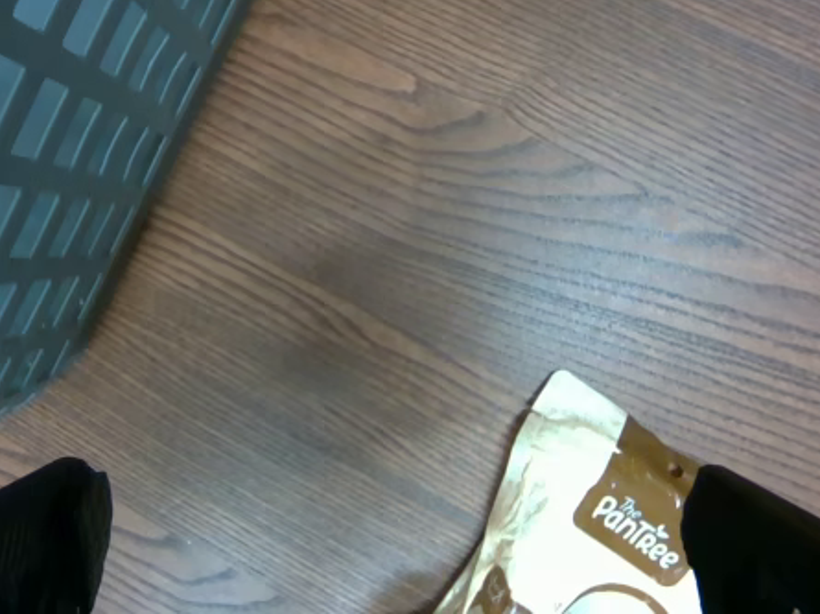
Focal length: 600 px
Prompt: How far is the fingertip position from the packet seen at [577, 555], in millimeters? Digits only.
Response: 243

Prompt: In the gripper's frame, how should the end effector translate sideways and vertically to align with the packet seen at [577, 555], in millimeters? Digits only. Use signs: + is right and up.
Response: (95, -178)

